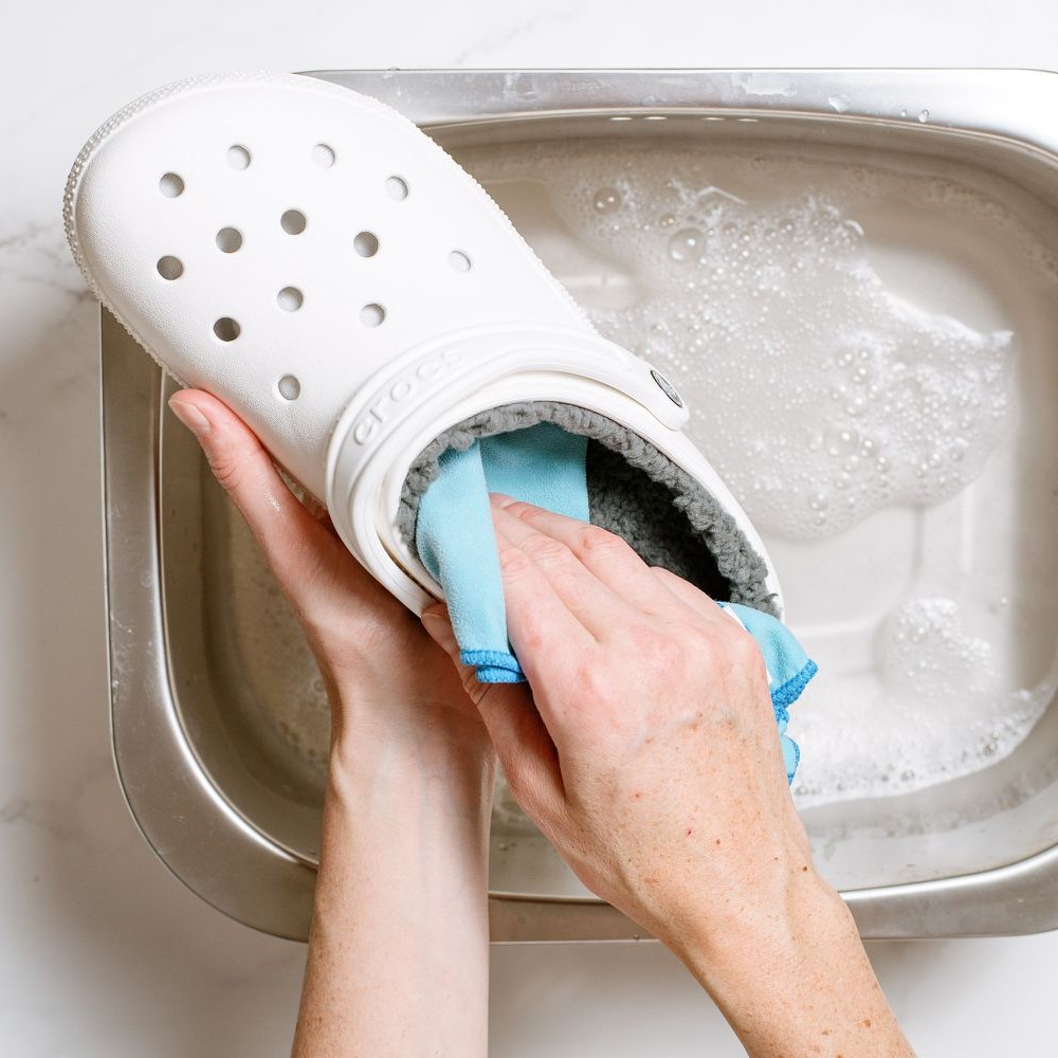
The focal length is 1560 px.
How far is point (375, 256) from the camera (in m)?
0.491
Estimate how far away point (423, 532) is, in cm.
46.8
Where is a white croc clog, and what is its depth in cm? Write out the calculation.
Location: (360, 306)
Edges: (95, 137), (778, 586)
Size in pixels = sqrt((778 - 95)**2 + (586 - 137)**2) = 817 px
Physical size ~ 25.6 cm
Depth = focal length * physical size / size in pixels = 1560 * 25.6 / 817 = 48.9 cm
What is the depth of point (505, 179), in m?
0.625
